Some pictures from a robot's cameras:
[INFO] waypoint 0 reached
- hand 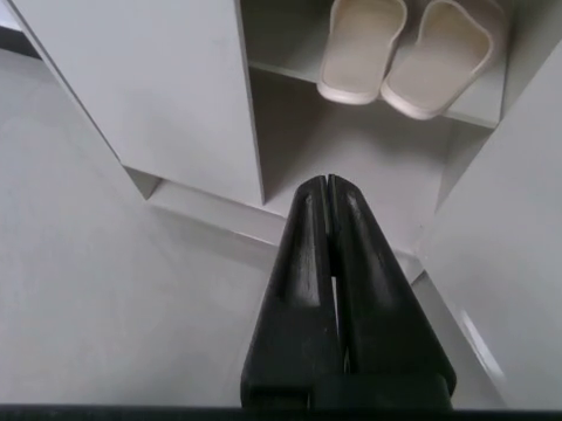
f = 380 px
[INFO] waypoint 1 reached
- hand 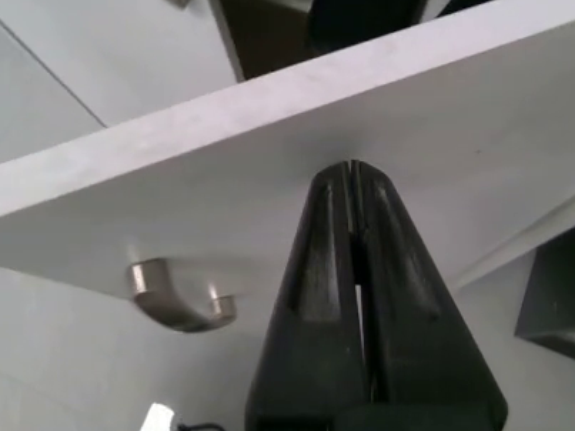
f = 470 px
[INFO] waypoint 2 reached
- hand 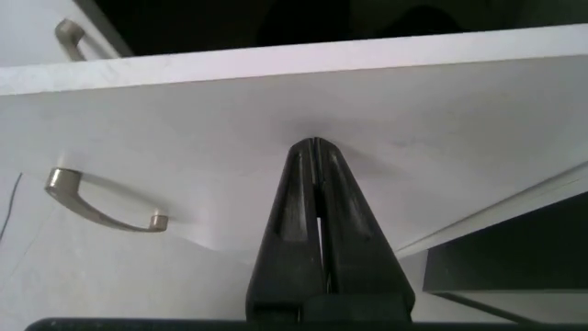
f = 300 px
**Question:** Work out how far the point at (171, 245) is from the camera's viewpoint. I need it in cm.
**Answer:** 93.5 cm.

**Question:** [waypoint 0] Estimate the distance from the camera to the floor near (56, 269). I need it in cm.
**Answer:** 82.2 cm.

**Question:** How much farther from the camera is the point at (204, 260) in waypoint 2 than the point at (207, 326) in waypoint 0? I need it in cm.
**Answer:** 15.9 cm.

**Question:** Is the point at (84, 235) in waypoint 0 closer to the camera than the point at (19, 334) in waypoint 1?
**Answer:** Yes.

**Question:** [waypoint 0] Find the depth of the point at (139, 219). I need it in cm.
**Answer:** 84.9 cm.

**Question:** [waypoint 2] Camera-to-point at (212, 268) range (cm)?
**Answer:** 90.4 cm.

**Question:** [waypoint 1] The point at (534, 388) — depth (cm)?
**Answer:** 84.7 cm.

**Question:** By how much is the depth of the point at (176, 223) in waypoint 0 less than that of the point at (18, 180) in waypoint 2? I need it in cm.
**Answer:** 24.9 cm.

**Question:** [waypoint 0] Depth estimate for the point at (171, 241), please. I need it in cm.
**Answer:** 82.2 cm.

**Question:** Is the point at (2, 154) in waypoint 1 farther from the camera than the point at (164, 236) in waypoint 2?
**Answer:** Yes.

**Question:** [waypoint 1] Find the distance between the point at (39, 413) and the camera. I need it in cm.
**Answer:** 96.6 cm.

